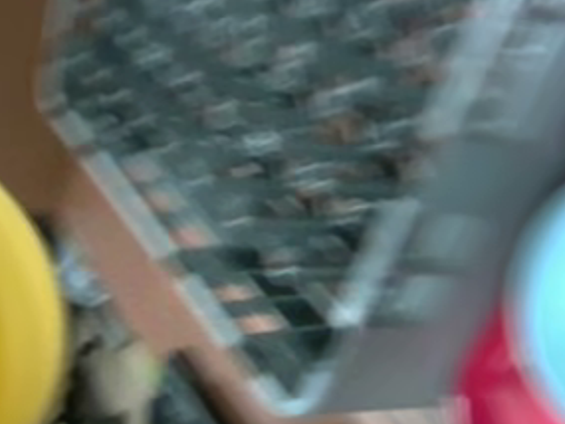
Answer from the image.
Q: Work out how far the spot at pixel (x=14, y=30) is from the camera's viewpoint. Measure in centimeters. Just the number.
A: 73.1
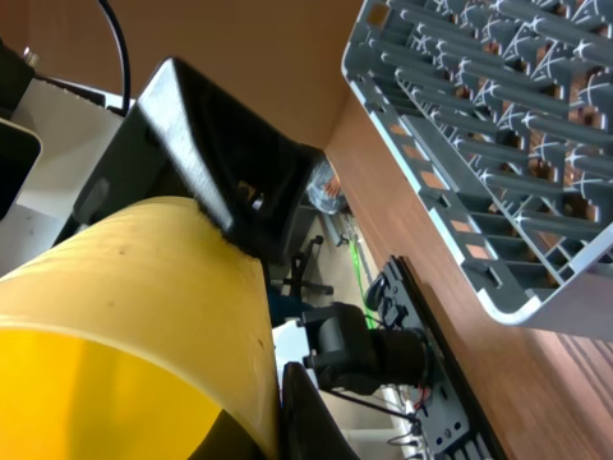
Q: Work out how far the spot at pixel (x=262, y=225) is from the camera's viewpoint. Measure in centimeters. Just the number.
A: 11.3
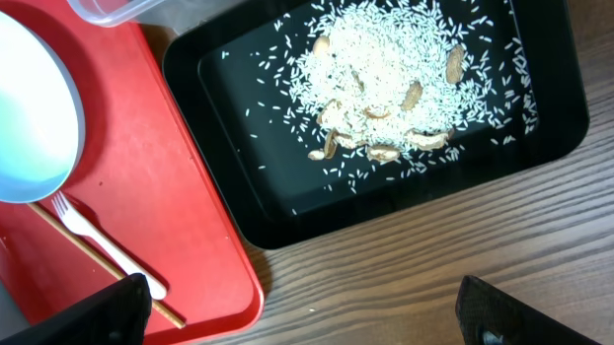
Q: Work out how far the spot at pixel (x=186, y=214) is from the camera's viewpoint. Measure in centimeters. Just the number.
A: 32.1
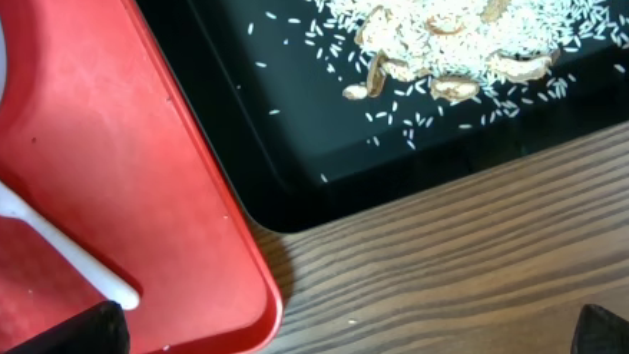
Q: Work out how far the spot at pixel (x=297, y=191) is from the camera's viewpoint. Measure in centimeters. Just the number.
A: 30.6
